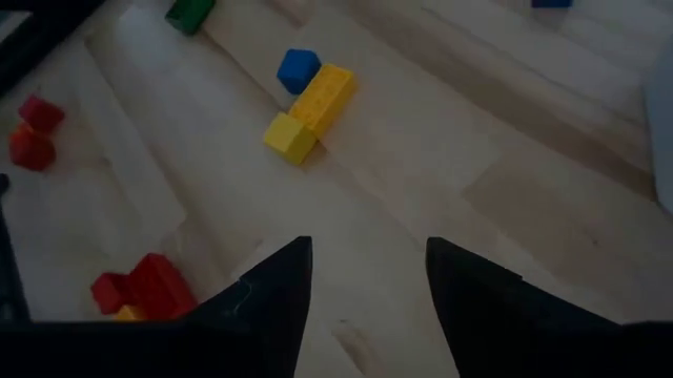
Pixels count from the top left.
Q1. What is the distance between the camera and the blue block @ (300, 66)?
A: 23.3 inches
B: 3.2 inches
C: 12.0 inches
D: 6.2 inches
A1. C

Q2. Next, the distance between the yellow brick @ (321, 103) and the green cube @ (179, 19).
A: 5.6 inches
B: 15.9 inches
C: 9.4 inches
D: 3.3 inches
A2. C

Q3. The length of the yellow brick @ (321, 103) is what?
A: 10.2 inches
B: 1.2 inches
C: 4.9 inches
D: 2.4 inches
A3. D

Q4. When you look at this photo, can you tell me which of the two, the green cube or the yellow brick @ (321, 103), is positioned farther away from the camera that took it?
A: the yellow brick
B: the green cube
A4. B

